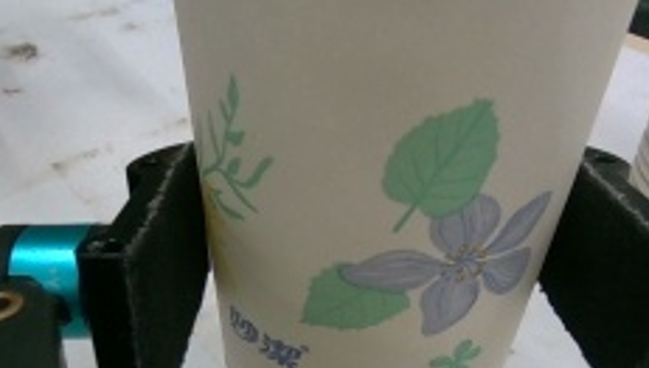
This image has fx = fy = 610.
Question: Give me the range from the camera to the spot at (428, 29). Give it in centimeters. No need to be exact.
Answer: 6 centimeters

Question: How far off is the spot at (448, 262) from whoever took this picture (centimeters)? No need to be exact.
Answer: 8 centimeters

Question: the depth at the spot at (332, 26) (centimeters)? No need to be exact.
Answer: 6 centimeters

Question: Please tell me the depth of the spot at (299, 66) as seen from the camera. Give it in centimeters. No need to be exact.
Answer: 7 centimeters

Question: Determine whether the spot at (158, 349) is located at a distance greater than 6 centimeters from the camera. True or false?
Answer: true

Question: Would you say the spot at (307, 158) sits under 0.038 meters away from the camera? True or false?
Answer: false

